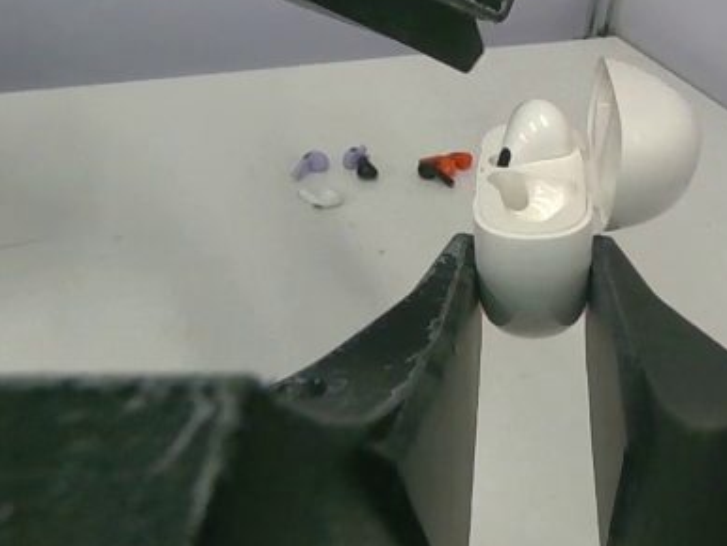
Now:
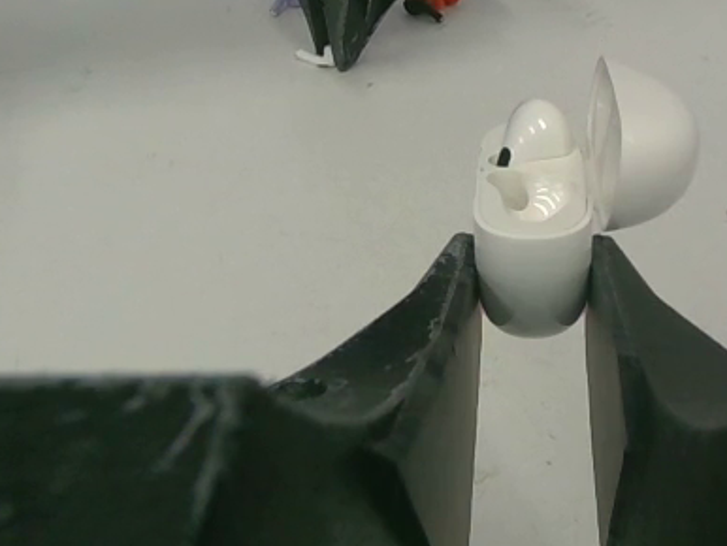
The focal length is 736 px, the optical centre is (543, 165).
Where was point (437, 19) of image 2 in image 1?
[449, 185]
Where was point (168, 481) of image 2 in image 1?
on the gripper
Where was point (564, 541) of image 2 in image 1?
out of view
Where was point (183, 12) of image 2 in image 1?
[211, 176]
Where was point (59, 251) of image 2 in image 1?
hidden
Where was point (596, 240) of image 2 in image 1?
on the gripper
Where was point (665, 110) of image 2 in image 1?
moved
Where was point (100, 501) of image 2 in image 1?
on the gripper
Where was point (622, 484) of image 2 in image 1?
on the gripper
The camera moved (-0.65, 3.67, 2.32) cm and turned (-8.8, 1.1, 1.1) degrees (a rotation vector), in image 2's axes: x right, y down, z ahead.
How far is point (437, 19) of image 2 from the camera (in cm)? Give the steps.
Match in image 1: (449, 185)
Lens distortion: small
Corrected for the turn = (449, 185) rotated by (8.8, -1.1, -1.1) degrees = (433, 73)
Disparity in y = 73 - 19 = 54 px
Pixels from centre = 73 - 165 = -92 px
Depth = (focal length × move down - pixels from centre × move ahead) / disparity = (736 × 3.67 - (-92) × 2.32) / 54 = (2701.12 - (-213.44)) / 54 = 2914.56 / 54 = 54.0 cm
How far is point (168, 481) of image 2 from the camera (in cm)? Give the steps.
Match in image 1: it moves with the camera, so can't triangulate
Depth ≈ 3.1 cm
